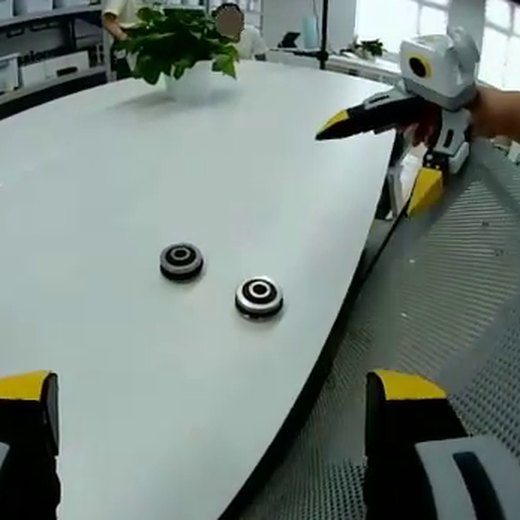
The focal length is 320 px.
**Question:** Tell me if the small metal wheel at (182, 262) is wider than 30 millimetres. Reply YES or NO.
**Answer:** YES.

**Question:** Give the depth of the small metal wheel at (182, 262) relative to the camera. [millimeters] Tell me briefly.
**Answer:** It's roughly 306 millimetres from the lens.

